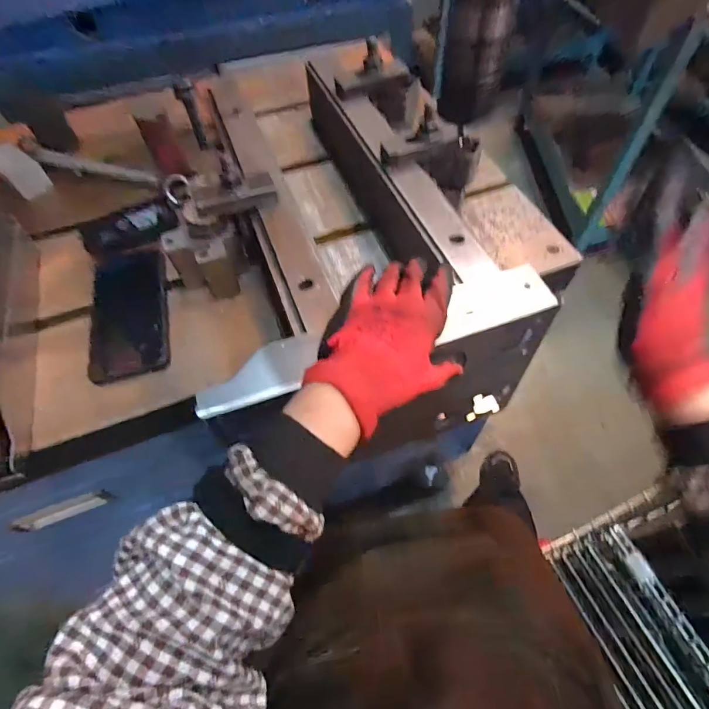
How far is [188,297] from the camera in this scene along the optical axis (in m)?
0.478

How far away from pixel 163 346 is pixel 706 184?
68.20 inches

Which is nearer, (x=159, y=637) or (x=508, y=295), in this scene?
(x=159, y=637)

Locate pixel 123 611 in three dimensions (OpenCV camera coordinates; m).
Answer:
(-0.115, 0.128, 0.211)

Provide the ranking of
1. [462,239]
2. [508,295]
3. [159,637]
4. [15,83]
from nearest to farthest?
[159,637] → [508,295] → [462,239] → [15,83]

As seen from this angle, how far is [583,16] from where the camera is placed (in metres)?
1.957

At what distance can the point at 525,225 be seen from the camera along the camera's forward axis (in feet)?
1.696

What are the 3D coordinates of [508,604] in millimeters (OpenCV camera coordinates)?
(176, 287, 485)

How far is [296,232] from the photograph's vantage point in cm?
41.3

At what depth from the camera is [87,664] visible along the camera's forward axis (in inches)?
7.99

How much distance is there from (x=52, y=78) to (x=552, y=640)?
3.167ft

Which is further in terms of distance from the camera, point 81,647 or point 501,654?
point 501,654

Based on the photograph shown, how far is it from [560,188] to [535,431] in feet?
2.973

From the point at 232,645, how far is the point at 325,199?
1.593 feet

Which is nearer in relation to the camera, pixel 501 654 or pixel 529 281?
pixel 529 281

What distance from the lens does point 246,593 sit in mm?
227

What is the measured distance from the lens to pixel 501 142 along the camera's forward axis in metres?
1.943

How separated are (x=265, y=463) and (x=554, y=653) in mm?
367

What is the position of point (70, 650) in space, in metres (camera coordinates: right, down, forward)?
(-0.138, 0.143, 0.205)

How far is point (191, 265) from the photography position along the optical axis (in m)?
0.452

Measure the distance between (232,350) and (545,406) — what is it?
1.017 m

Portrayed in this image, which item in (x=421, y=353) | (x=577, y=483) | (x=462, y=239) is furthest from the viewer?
(x=577, y=483)

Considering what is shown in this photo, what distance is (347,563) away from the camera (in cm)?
53.4
